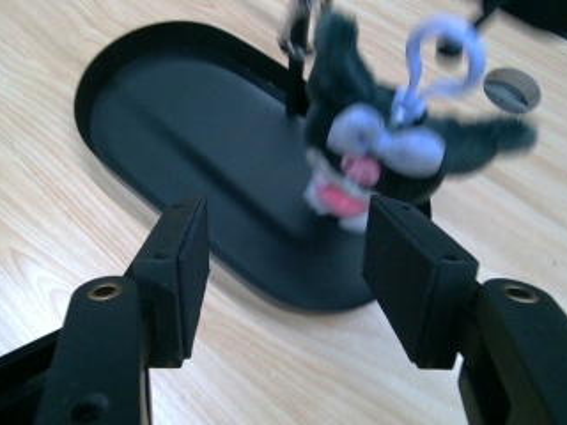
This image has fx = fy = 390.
does the camera sit more than 100 mm from the blurred toy located at x=378, y=151 yes
What's the 3D distance the point at x=7, y=385 to the blurred toy located at x=378, y=151, in mm? Digits only. 173
I'd like the distance from the camera to the point at x=381, y=66. Answer in mm. Digits only. 360
